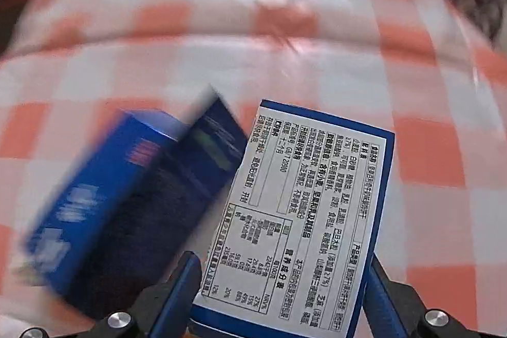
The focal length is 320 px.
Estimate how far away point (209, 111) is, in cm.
16.3
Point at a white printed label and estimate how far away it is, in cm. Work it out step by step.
Location: (311, 209)
Endpoints: (226, 205), (369, 244)
Apparent span = √((369 - 226)² + (244 - 205)²) = 148 px
Actual span ≈ 5.3 cm
Distance = focal length · actual span / apparent span = 320 · 5.3 / 148 = 11.5 cm
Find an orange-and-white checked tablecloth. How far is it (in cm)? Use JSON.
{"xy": [439, 86], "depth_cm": 23.4}
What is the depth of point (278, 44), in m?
0.242
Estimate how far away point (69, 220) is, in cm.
13.4
